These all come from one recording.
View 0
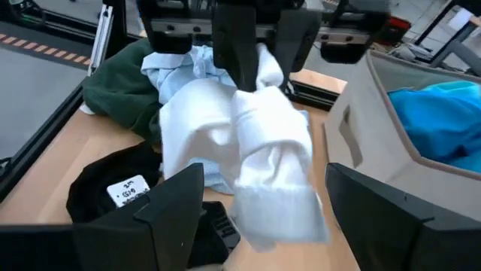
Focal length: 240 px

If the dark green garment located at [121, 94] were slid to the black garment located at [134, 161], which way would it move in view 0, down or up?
down

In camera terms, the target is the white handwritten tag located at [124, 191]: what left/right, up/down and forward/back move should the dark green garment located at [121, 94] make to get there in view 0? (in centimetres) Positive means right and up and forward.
5.0, -14.0, -9.5

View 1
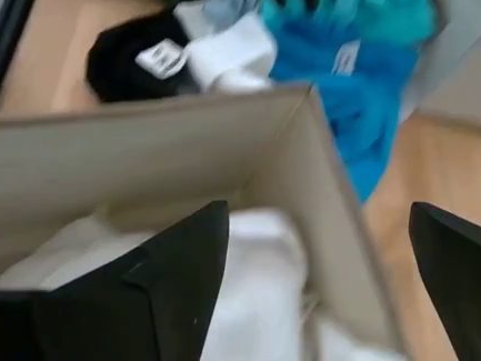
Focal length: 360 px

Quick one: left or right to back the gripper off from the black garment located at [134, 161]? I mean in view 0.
right

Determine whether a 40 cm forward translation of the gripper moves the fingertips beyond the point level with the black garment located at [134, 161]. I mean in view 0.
yes

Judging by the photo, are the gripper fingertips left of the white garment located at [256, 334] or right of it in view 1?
right

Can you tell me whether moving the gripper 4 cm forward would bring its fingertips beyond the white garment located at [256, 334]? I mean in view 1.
no

